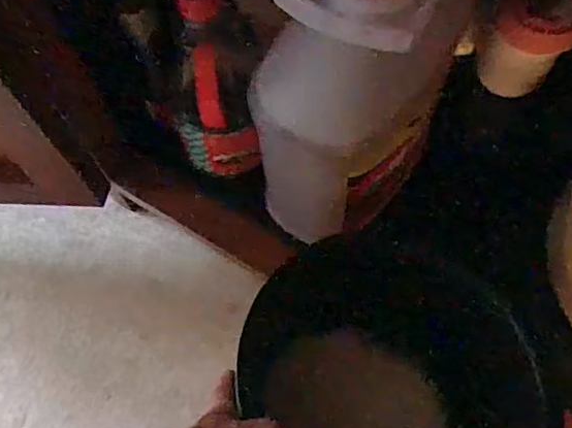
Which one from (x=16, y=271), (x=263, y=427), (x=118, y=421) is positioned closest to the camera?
(x=263, y=427)

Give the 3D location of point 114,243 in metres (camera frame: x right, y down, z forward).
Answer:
(-0.209, 0.036, 0.748)

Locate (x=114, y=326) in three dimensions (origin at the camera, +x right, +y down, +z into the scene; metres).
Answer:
(-0.197, 0.129, 0.707)

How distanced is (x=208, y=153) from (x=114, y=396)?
0.30 m

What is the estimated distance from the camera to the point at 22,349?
70.3 centimetres

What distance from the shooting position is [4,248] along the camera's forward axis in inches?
29.54

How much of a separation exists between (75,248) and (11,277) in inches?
3.09

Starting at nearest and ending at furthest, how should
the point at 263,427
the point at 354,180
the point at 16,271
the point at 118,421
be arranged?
the point at 263,427
the point at 354,180
the point at 118,421
the point at 16,271

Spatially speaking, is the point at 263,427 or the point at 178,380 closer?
the point at 263,427

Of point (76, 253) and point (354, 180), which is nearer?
point (354, 180)

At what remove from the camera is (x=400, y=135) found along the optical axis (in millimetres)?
471

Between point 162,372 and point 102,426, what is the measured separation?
8.2cm

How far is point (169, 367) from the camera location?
2.243ft

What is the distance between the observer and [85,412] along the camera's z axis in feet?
2.22

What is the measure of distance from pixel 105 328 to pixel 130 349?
3.9 cm

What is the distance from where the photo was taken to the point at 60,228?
763mm

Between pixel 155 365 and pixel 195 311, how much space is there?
74 mm

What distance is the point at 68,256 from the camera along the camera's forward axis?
2.453 ft

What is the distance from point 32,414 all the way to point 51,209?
0.24 metres

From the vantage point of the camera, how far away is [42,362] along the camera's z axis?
701 millimetres

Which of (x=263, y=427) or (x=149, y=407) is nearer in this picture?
(x=263, y=427)

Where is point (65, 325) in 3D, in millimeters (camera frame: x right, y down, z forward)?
(-254, 128, 713)

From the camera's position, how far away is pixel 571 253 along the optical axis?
0.54 meters
